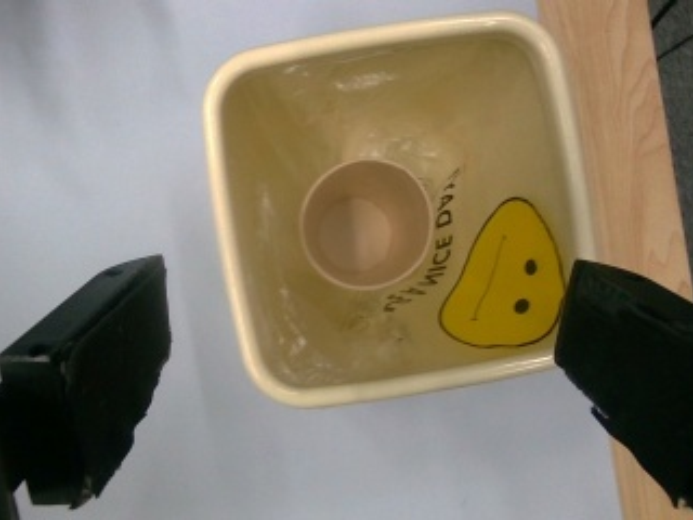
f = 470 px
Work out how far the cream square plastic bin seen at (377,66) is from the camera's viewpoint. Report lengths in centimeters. approx. 22 centimeters
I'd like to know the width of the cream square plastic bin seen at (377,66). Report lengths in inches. approx. 6 inches
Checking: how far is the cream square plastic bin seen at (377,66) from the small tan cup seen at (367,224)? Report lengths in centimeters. approx. 13 centimeters
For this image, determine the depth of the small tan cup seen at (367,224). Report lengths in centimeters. approx. 34 centimeters
